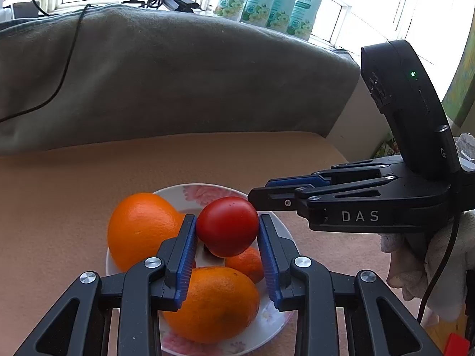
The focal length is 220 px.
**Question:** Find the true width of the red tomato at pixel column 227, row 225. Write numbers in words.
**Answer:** Three centimetres.

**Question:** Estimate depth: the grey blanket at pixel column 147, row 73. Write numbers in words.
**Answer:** Twenty-three centimetres.

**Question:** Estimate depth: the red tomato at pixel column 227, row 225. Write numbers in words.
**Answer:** Ten centimetres.

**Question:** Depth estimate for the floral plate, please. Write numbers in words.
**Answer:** Twenty-three centimetres.

